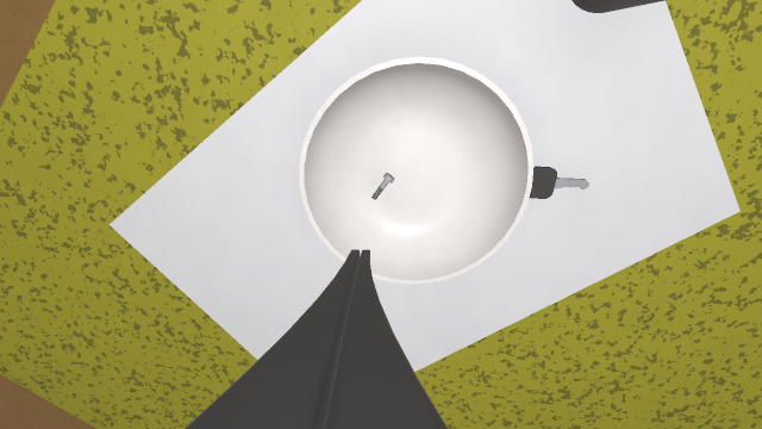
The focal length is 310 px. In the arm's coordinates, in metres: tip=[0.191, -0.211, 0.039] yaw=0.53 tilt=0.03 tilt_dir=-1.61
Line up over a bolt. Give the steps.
Bolt: at (382, 185)
Going straight down, the gripper lands at: (376, 186)
Error right in the picture ≈ 0.004 m
Error up in the picture ≈ 0.003 m
Picture right, in the arm's axes = (cos(yaw), sin(yaw)) = (cos(0.53), sin(0.53)) = (0.863, 0.506)
Picture up, in the arm's axes = (-sin(yaw), cos(yaw)) = (-0.506, 0.863)
Move = error right × picture right + error up × picture up = 0.004 × (0.863, 0.506) + 0.003 × (-0.506, 0.863) = (0.002, 0.005) m
Target = tip + move = (0.191, -0.211) + (0.002, 0.005) = (0.193, -0.206) m
Length of the move = √(0.002² + 0.005²) = 0.005 m
Lined up before the move (within 0.02 m)? 0.005 < 0.02, so yes
